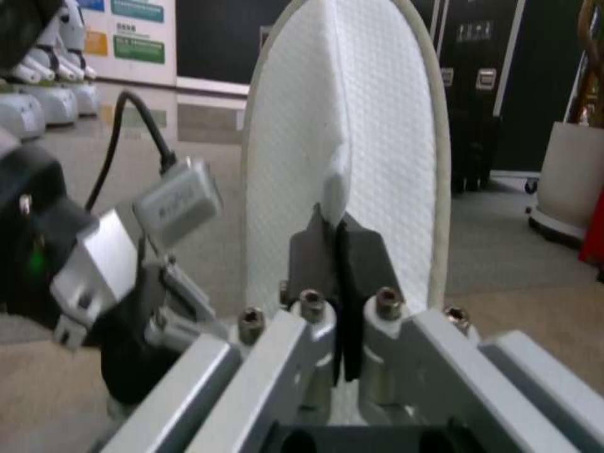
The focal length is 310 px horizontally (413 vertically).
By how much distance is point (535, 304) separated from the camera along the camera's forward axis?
3.344ft

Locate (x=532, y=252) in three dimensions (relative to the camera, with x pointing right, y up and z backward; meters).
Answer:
(1.051, -0.089, -1.379)

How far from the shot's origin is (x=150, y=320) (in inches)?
6.53

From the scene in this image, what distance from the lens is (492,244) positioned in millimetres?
1409

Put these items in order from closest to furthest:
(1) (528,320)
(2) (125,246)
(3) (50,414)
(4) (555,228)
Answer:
(2) (125,246) < (3) (50,414) < (1) (528,320) < (4) (555,228)

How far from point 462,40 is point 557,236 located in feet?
4.67

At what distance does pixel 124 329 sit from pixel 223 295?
784 mm

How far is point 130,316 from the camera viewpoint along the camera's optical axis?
6.36 inches

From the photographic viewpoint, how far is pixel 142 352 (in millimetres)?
161

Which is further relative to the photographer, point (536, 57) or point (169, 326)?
point (536, 57)

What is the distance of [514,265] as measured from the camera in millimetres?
1245

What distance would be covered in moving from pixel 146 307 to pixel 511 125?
2742 millimetres

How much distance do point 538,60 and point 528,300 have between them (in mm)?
1835

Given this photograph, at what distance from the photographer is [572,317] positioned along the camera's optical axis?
3.188 feet

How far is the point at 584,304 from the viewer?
1041 millimetres

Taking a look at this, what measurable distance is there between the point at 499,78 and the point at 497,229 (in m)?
1.08

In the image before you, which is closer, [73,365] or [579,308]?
[73,365]

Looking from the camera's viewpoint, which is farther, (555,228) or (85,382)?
(555,228)

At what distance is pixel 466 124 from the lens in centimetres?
205.1

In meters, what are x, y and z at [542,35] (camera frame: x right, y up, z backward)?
(1.693, 1.021, -2.126)

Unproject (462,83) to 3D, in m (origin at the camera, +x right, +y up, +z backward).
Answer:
(1.271, 0.860, -2.405)

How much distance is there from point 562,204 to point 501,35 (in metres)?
1.05

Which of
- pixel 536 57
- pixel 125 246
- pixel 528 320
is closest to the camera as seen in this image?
pixel 125 246
